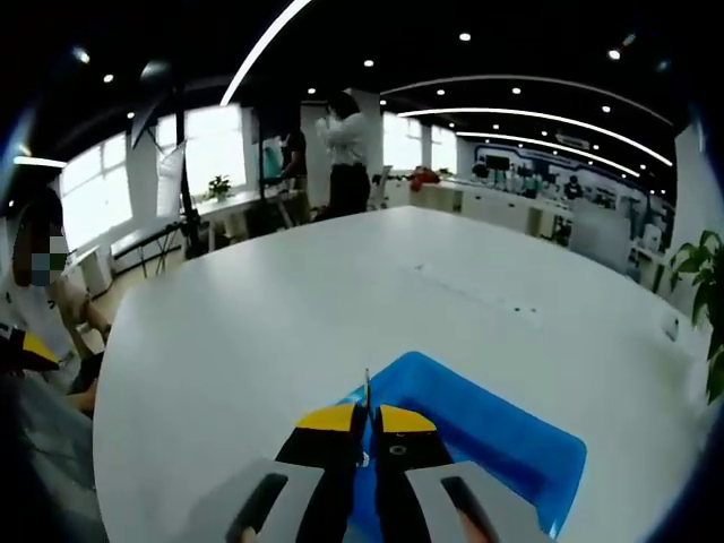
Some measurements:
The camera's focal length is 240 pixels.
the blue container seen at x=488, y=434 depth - 139 mm
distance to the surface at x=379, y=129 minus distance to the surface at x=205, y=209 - 1494 mm
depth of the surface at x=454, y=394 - 157 mm
